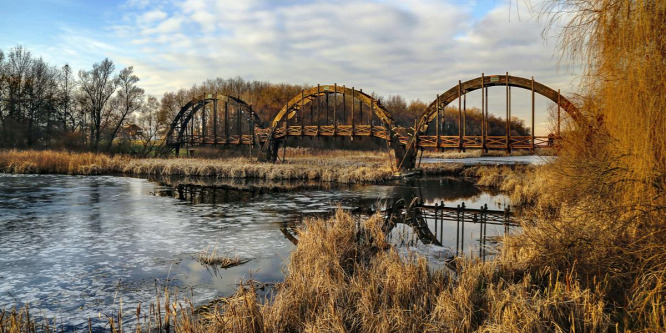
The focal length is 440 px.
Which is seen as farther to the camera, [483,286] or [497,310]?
[483,286]

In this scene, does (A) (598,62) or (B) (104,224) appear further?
(B) (104,224)

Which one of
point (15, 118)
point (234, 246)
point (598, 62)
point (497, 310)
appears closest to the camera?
point (497, 310)

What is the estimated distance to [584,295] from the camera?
5617 millimetres

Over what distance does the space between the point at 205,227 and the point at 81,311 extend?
22.6ft

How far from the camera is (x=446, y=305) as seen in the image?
5656 millimetres

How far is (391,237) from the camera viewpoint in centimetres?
1173

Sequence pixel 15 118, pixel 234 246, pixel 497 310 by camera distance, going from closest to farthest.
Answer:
pixel 497 310 → pixel 234 246 → pixel 15 118

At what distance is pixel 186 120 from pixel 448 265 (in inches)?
1748

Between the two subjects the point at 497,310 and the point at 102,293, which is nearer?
the point at 497,310

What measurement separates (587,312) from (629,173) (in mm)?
2128

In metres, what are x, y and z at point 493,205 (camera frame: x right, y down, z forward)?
(6.81, 1.66, 18.69)

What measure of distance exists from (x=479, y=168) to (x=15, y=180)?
31613 mm

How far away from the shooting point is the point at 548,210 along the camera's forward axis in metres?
13.6

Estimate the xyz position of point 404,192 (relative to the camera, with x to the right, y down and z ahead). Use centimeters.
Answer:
(379, 138, 2333)

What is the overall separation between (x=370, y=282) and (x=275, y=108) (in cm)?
6829

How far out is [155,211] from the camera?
16641 millimetres

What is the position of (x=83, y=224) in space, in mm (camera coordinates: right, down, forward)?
(-7829, 1820, 13812)

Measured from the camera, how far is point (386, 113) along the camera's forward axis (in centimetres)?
3347

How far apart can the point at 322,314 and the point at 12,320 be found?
138 inches

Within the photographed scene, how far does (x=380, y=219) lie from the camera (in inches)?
483

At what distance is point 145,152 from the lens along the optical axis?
163 ft

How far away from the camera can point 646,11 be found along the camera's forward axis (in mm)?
5289
